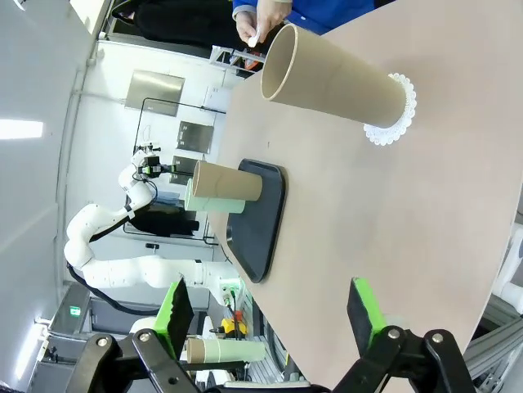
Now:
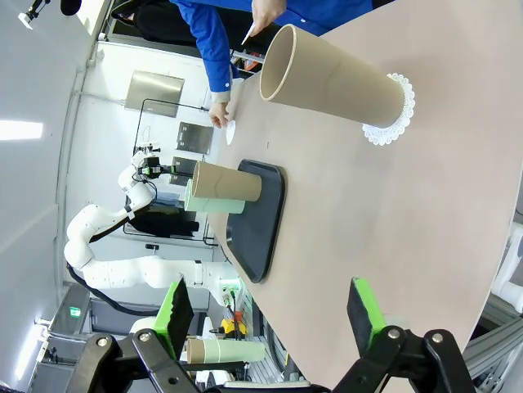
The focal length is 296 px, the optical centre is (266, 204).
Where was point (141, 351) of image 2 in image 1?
on the gripper
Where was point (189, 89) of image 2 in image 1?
[189, 88]
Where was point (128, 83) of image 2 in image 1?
[128, 83]
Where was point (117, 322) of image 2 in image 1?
[117, 322]
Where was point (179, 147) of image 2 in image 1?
[179, 146]
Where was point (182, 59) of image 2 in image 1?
[183, 58]
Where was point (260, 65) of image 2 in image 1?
[260, 64]
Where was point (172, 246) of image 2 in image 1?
[172, 246]
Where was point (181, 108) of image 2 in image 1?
[182, 107]
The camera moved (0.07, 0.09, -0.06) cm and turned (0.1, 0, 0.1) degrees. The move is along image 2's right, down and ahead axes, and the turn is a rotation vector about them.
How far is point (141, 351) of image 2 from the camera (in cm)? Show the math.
Same point in image 1: it moves with the camera, so can't triangulate
Depth ≈ 8.4 cm
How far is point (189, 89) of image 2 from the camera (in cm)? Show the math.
Same point in image 1: (189, 88)
Lens distortion: too large to triangulate
Depth ≈ 413.1 cm
